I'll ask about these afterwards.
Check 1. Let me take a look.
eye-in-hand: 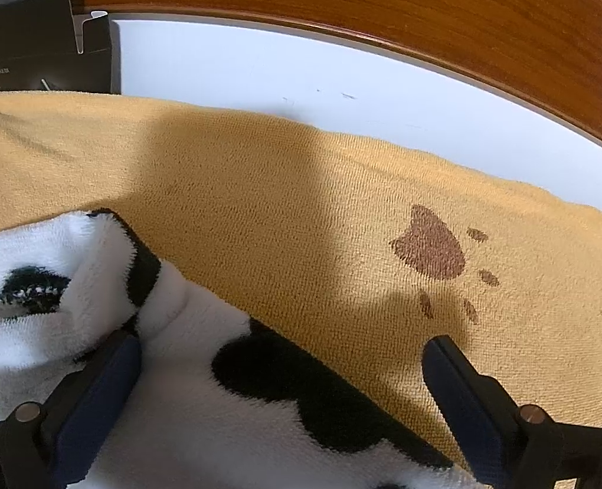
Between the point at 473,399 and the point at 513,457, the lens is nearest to the point at 513,457.
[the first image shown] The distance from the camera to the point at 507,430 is 0.066 m.
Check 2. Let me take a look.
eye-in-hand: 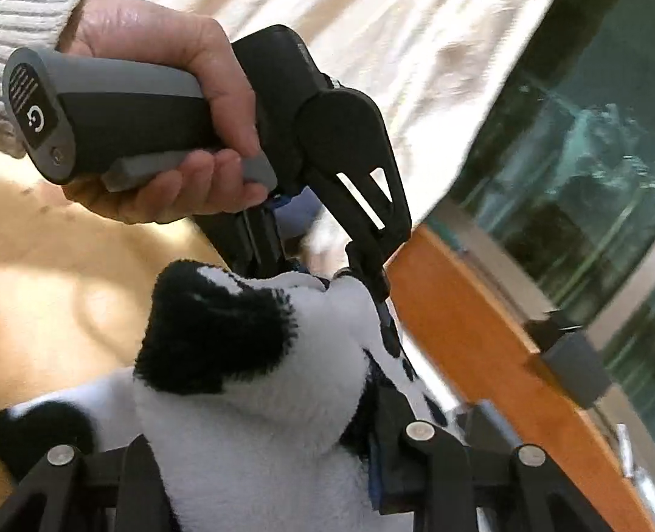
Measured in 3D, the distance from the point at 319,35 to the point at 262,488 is 0.699 m.
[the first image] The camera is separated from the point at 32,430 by 0.056 m.
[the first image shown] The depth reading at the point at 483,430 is 0.072 m.
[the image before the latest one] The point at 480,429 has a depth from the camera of 0.074 m.
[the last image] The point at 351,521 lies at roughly 0.076 m from the camera.
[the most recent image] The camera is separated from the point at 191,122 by 0.126 m.
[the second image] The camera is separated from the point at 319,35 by 0.590 m.
